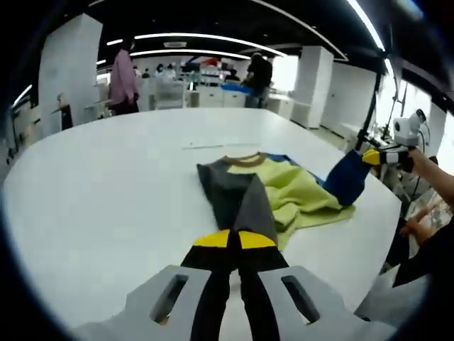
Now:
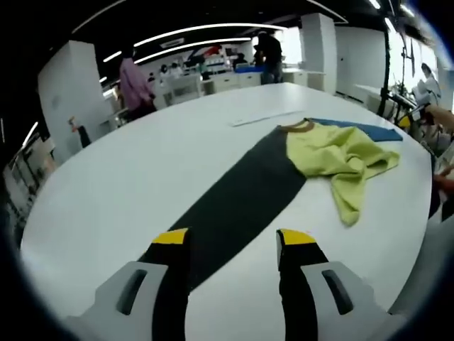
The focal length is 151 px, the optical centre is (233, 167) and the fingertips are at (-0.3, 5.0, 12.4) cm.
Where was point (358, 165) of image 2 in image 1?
[289, 213]
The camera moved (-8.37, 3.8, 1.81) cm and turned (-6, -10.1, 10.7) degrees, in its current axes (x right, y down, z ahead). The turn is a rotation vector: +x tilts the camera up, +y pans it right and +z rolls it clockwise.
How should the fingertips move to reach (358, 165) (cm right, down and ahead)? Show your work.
Match in image 1: (289, 213)
Lens distortion: too large to triangulate
Depth ≈ 21.6 cm
Right of the camera ≈ 24.1 cm
Down from the camera ≈ -0.4 cm
From the fingertips = (right, down, depth) - fingertips = (24.1, -0.4, 21.6) - (-0.3, 5.0, 12.4) = (24.4, -5.4, 9.2) cm
Would the fingertips close on that exact spot? no
